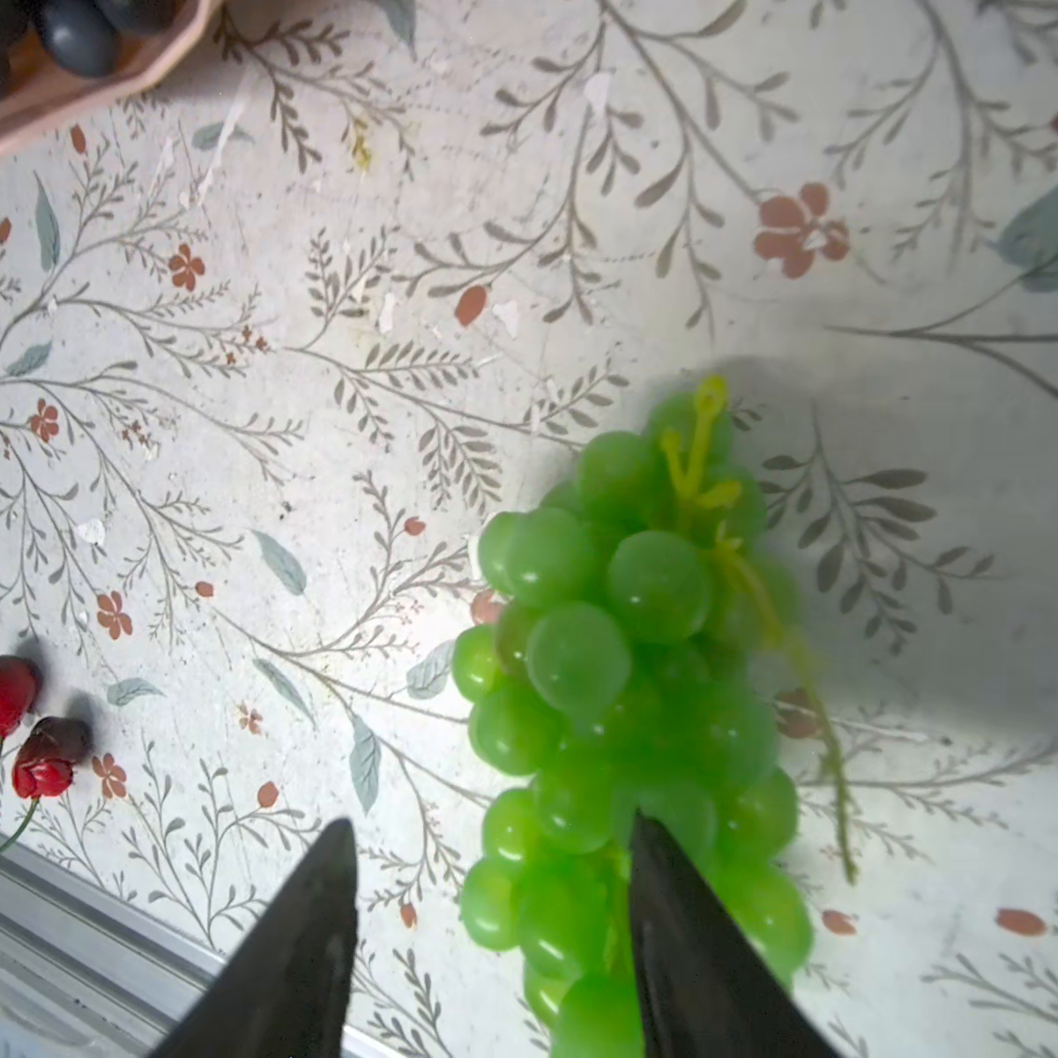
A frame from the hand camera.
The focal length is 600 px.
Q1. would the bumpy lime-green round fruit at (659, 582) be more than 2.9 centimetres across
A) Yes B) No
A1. B

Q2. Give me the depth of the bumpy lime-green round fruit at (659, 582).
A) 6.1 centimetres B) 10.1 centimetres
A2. B

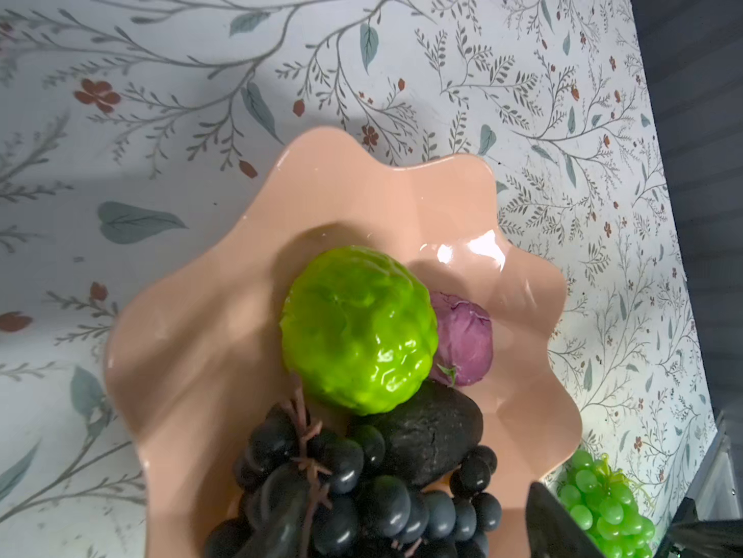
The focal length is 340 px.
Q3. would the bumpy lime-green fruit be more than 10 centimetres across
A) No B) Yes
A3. A

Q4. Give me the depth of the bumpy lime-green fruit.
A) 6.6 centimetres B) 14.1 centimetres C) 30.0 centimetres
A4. B

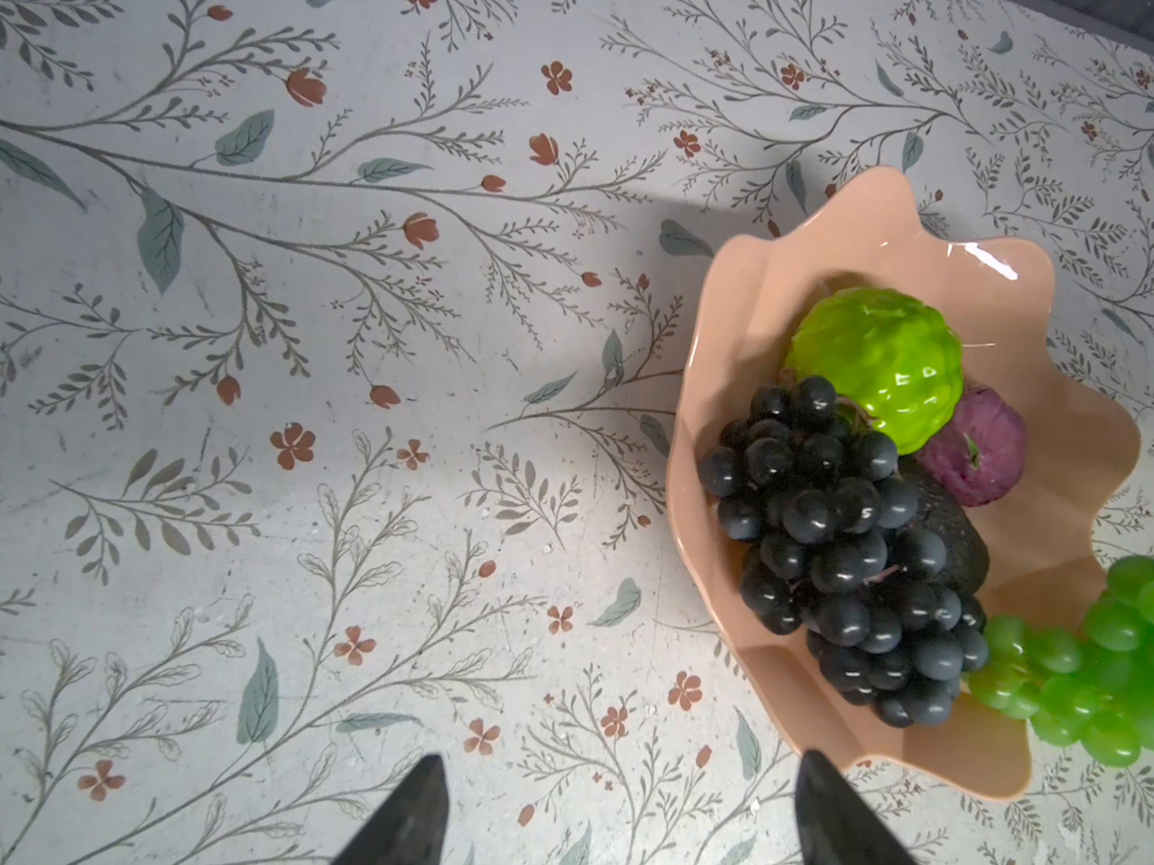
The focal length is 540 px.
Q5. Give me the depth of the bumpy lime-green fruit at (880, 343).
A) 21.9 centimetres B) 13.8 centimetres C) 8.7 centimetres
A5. A

